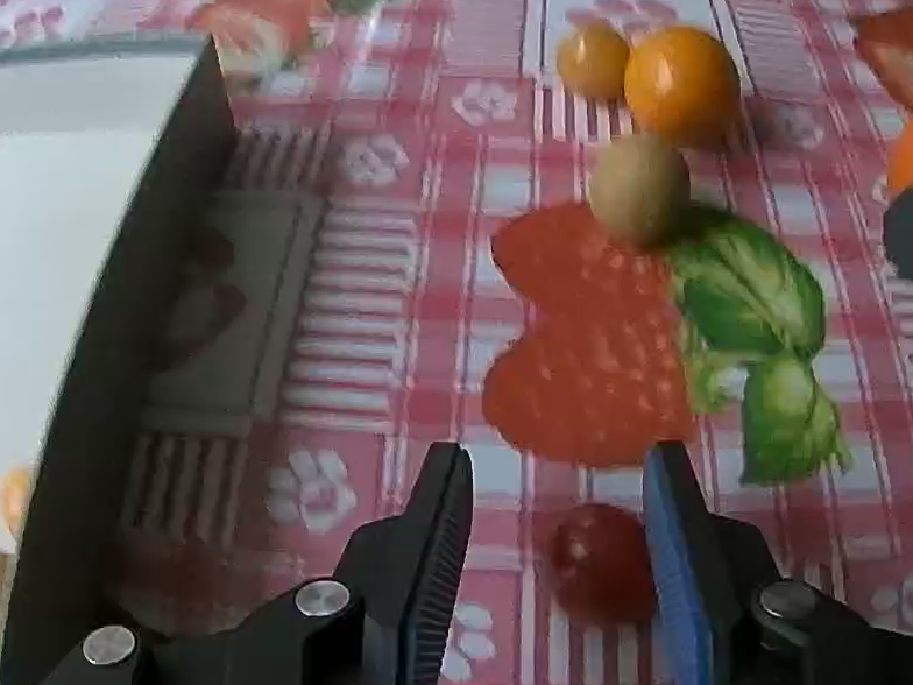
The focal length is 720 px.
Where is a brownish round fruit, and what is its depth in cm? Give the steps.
Position in the image: (642, 188)
Endpoints: (609, 233), (669, 143)
Size in the image = sqrt((669 - 609)^2 + (233 - 143)^2) = 108 px
Real size: about 2.6 cm
Distance from the camera = focal length * real size / size in the image = 720 * 2.6 / 108 = 17.3 cm
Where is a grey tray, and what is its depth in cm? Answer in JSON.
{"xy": [179, 228], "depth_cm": 16.1}
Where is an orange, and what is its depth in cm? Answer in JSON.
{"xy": [683, 83], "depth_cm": 18.3}
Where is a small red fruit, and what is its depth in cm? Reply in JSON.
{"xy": [601, 560], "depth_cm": 13.0}
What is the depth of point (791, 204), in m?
0.20
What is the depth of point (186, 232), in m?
0.17
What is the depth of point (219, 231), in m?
0.17
